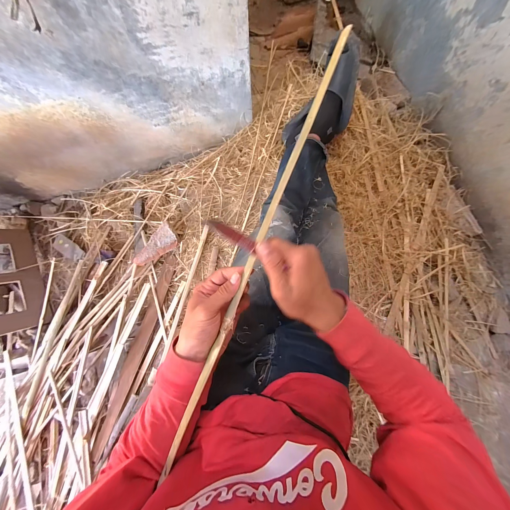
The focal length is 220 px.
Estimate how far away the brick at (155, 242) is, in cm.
84.0
